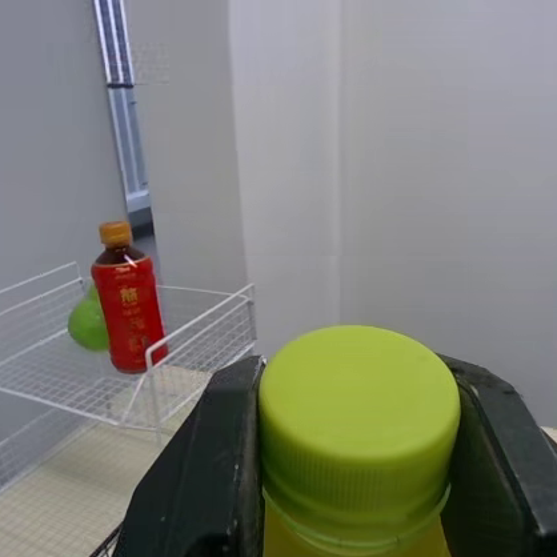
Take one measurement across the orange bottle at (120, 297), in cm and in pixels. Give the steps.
Real size ≈ 5.2 cm
Opposite edges: (101, 302), (155, 290)
Size in pixels = √((155 − 101)² + (302 − 290)²) = 55 px
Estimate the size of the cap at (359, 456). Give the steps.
Real size ≈ 3.5 cm
Opposite edges: (359, 327), (359, 544)
Size in pixels = 544 − 327 = 217 px
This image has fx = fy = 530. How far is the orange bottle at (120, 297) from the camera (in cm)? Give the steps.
Distance = focal length × real size / size in pixels = 530 × 5.2 / 55 = 50.1 cm
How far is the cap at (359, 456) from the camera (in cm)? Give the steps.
Distance = focal length × real size / size in pixels = 530 × 3.5 / 217 = 8.5 cm
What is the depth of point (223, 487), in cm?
6.2
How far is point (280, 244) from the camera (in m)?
0.915
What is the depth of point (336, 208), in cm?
105.1
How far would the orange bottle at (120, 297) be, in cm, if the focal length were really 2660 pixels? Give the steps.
Distance = focal length × real size / size in pixels = 2660 × 5.2 / 55 = 251.5 cm
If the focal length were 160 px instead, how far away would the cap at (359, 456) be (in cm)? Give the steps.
Distance = focal length × real size / size in pixels = 160 × 3.5 / 217 = 2.6 cm
